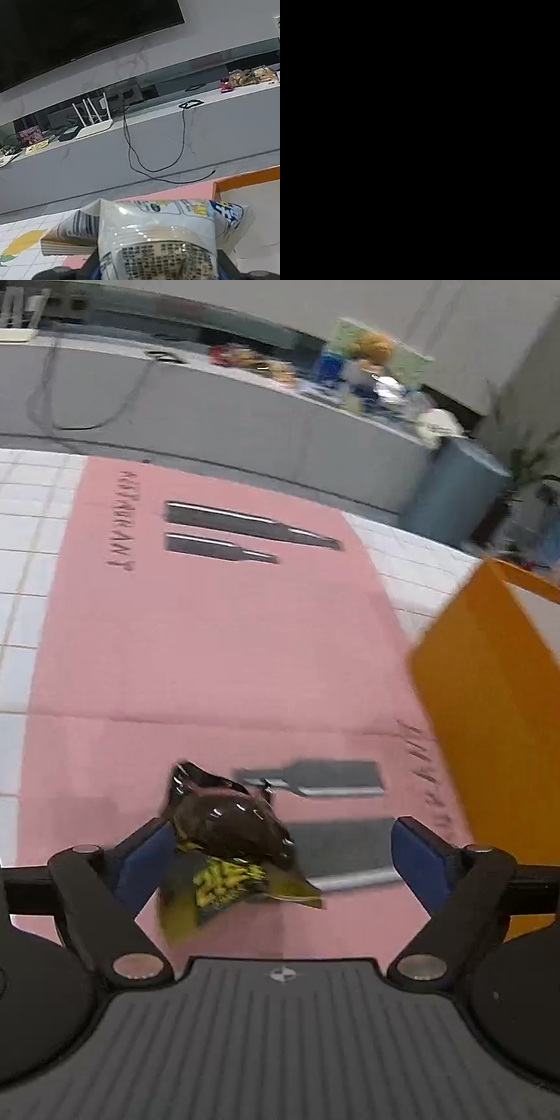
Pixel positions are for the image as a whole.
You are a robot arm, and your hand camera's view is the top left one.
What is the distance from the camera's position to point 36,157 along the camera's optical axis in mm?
1806

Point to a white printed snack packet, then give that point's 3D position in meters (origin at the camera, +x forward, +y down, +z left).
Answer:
[158, 256], at (0.108, 0.037, -0.006)

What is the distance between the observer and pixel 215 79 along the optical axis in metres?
1.806

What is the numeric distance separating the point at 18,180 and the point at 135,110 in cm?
76.7

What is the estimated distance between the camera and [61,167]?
5.882 feet

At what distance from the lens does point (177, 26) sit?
1.680m

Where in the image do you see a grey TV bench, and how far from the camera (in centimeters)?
[214,121], 154.9 centimeters

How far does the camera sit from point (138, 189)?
1.670m

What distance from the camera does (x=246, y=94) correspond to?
147.6cm

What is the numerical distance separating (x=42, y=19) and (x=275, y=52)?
1.206 metres

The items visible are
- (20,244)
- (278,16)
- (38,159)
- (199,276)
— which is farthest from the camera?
(38,159)

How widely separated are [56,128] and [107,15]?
2.424ft

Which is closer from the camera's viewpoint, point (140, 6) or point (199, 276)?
point (199, 276)

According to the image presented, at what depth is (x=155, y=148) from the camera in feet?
5.412

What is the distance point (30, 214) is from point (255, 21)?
5.152ft

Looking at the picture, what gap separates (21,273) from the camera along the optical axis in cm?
52.0

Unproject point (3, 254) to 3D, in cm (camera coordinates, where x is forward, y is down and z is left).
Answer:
(61.0, 21.4, 26.6)

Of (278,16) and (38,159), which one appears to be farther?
(38,159)

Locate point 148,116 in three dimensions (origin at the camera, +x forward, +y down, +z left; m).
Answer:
(1.665, -0.112, -0.042)
